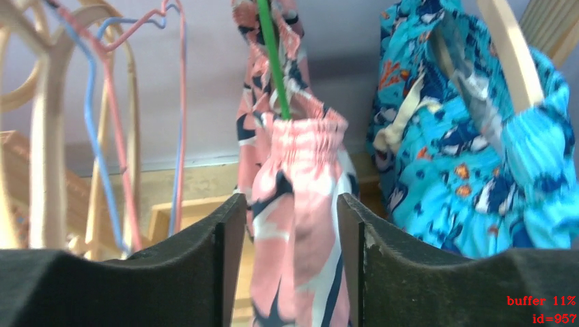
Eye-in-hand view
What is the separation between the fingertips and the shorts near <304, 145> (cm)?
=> I'd put it at 3.5 cm.
